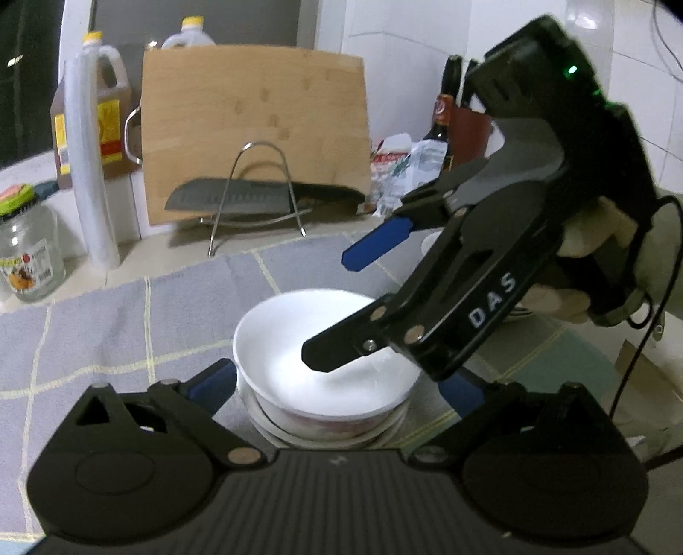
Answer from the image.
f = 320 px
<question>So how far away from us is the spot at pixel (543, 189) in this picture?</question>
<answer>0.095m</answer>
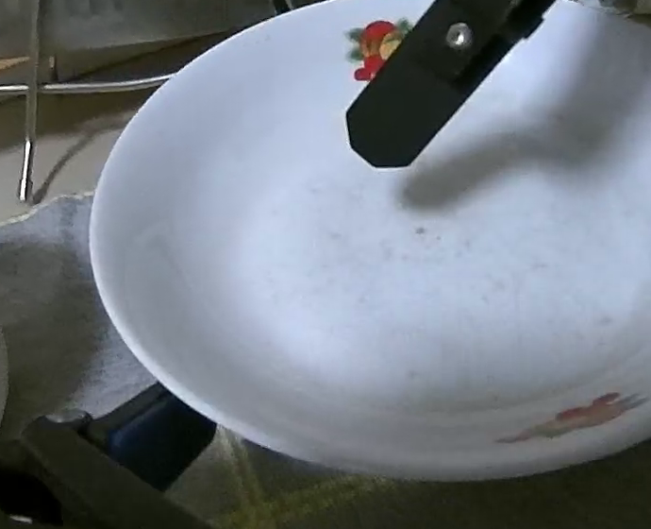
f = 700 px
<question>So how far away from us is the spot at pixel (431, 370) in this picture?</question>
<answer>0.150m</answer>
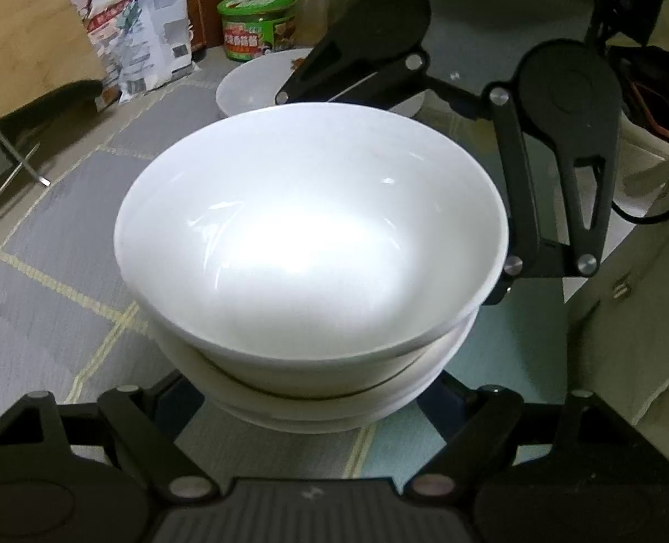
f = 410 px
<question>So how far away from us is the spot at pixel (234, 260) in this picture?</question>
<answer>0.147m</answer>
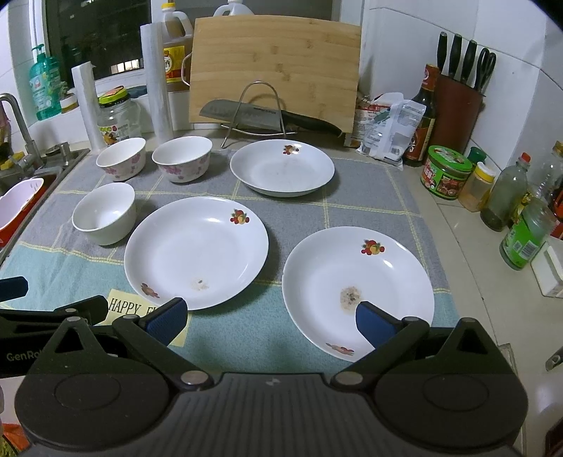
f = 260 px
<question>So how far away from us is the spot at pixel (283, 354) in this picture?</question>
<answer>0.247m</answer>
